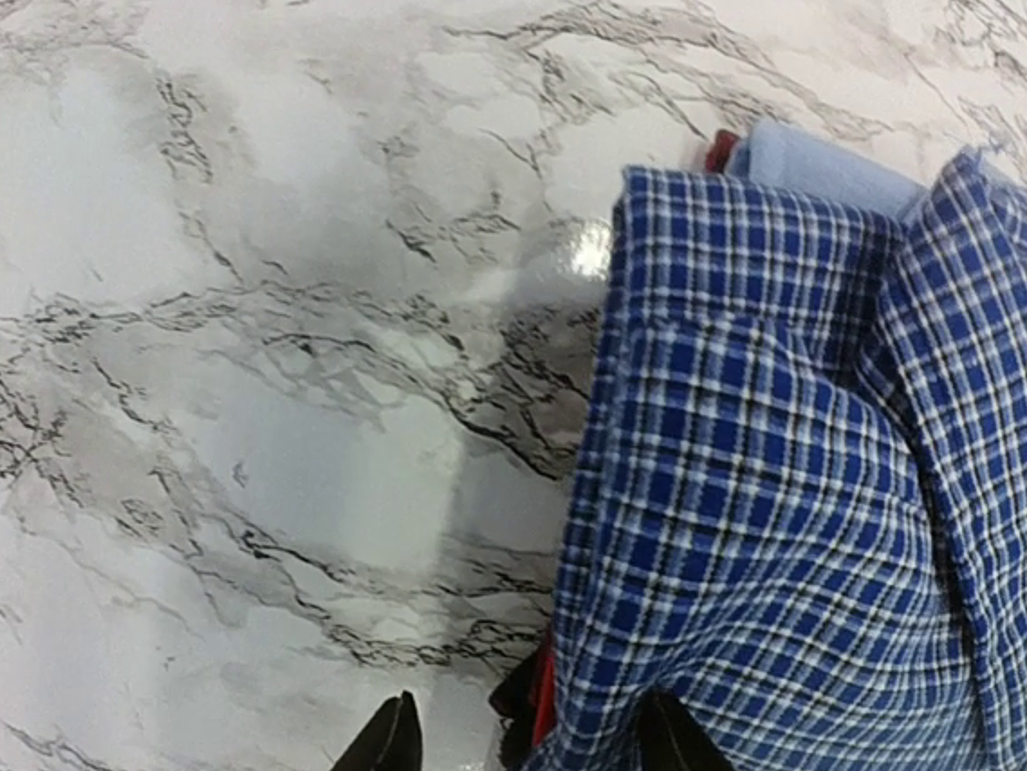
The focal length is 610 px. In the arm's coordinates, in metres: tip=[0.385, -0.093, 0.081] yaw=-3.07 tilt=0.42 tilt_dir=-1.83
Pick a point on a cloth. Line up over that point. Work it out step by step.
Cloth: at (829, 528)
Spot straight below the gripper: (494, 590)
Error right in the picture ≈ 0.044 m
Error up in the picture ≈ 0.035 m
Picture right, in the arm's axes = (cos(yaw), sin(yaw)) = (cos(-3.07), sin(-3.07)) = (-0.997, -0.072)
Picture up, in the arm's axes = (-sin(yaw), cos(yaw)) = (0.072, -0.997)
Move = error right × picture right + error up × picture up = 0.044 × (-0.997, -0.072) + 0.035 × (0.072, -0.997) = (-0.041, -0.038) m
New position = tip + move = (0.385, -0.093) + (-0.041, -0.038) = (0.344, -0.131) m
Distance to move = √((-0.041)² + (-0.038)²) = 0.056 m
Already lined up (within 0.02 m)? 0.056 ≥ 0.02, so no
